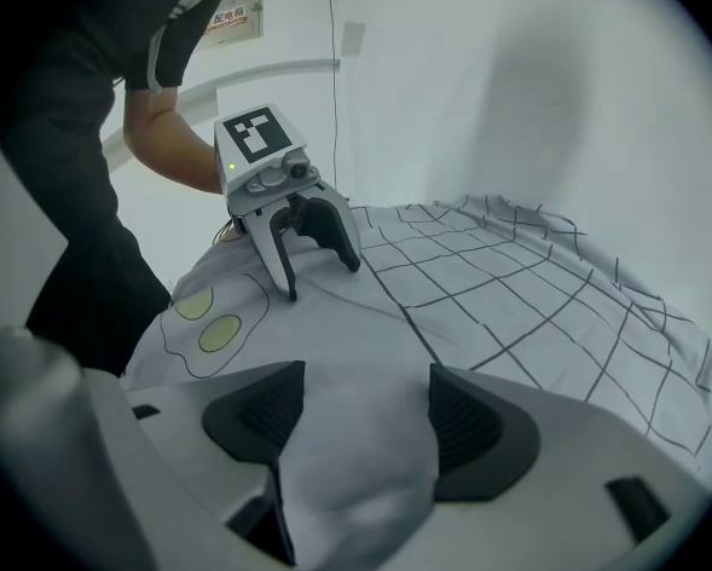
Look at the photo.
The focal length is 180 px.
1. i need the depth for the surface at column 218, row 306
Maybe 6.7 in.
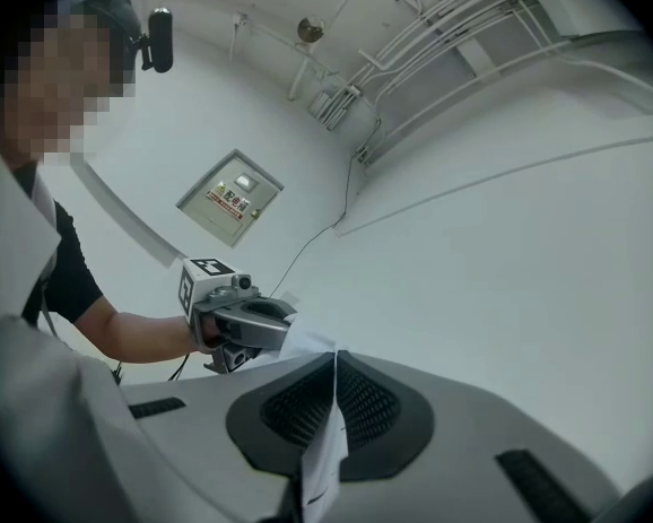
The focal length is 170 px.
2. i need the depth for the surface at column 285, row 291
Maybe 40.1 in.
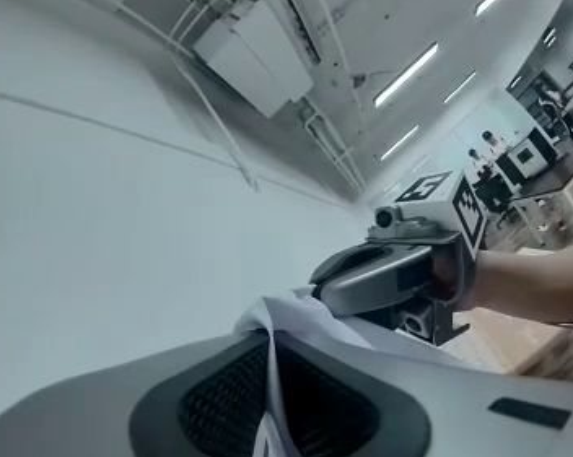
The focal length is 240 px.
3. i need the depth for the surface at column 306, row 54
Maybe 66.2 in.
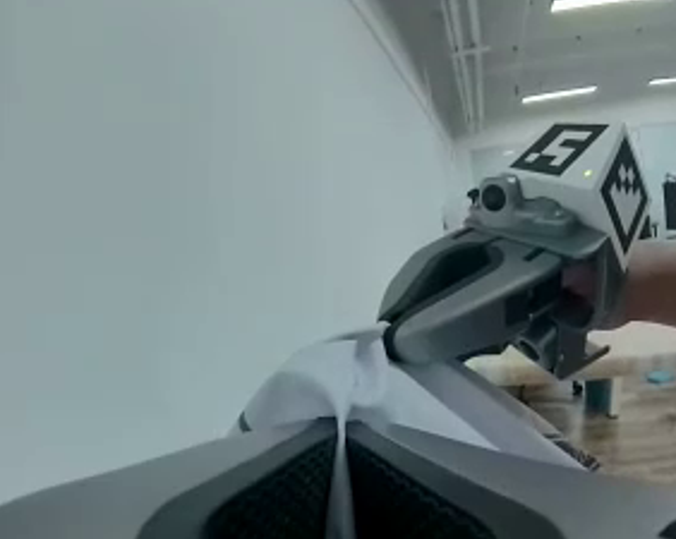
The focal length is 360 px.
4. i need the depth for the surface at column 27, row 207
Maybe 11.1 in.
